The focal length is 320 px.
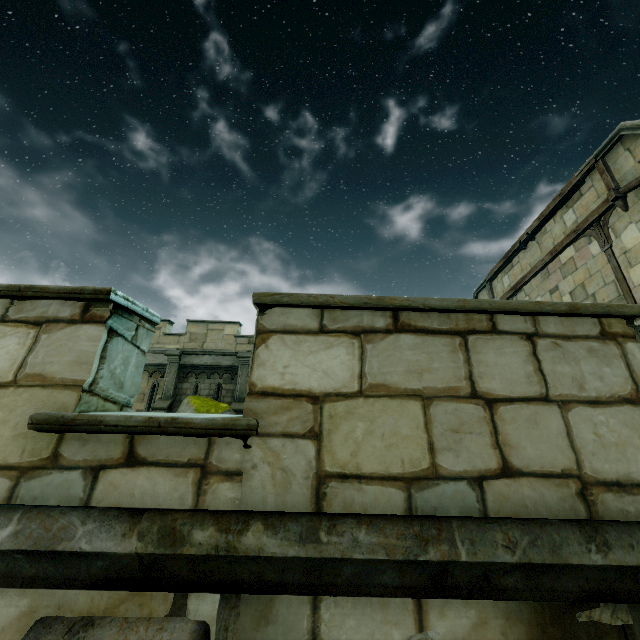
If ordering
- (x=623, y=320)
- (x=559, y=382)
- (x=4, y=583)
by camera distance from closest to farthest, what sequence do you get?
(x=4, y=583) → (x=559, y=382) → (x=623, y=320)

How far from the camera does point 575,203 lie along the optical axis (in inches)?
473

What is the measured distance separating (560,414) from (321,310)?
1.51 meters

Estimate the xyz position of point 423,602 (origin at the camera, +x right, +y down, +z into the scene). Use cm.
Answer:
(47, 128, 145)

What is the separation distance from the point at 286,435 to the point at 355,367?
1.81ft

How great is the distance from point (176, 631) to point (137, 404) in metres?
14.7

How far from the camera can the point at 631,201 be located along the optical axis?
32.3ft

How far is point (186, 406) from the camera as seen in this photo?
12.3 meters

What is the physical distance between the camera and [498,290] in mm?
16969

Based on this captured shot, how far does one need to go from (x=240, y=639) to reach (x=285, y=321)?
1.52 meters

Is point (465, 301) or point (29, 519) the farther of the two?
point (465, 301)

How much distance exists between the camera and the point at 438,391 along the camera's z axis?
187 centimetres

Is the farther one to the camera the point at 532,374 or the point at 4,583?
the point at 532,374

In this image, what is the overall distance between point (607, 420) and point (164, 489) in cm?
244

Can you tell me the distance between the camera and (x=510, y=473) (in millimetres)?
1695

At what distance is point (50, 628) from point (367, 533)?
140cm

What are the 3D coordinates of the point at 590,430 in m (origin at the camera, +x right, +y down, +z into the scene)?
(1.51, 0.62, 1.79)

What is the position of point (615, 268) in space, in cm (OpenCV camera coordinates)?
(947, -165, 1025)

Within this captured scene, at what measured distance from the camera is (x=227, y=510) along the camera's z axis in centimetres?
156

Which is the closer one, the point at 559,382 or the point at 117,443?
the point at 117,443

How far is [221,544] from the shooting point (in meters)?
1.40

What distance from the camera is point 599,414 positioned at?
71.8 inches

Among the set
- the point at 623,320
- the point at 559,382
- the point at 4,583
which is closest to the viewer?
the point at 4,583
